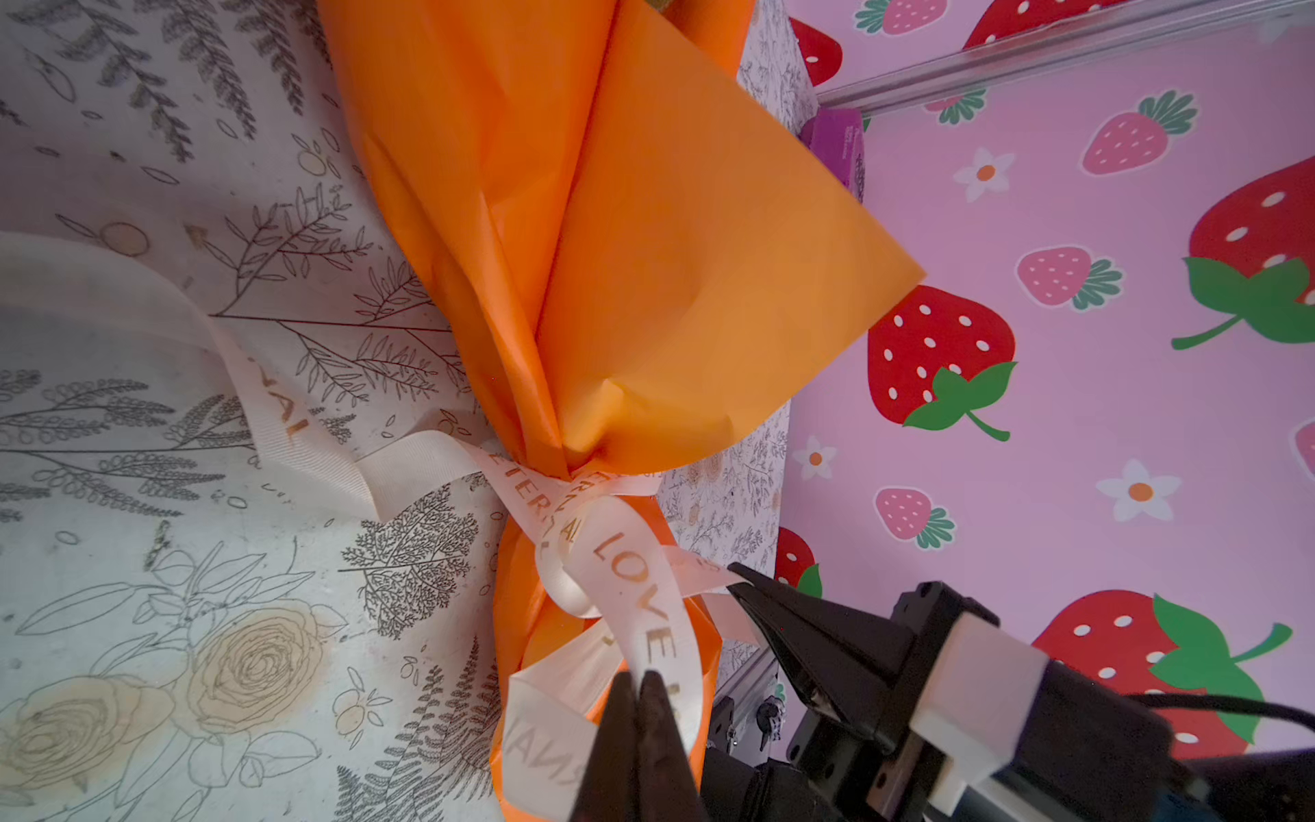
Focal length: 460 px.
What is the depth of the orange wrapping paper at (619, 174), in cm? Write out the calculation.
Real size ≈ 12.7 cm
Endpoints: (420, 277), (757, 104)
Size in pixels = sqrt((757 - 420)^2 + (277 - 104)^2) = 379 px
Depth = focal length * real size / size in pixels = 460 * 12.7 / 379 = 15.4 cm
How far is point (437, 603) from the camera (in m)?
0.210
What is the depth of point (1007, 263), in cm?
56.8
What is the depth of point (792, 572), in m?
0.703
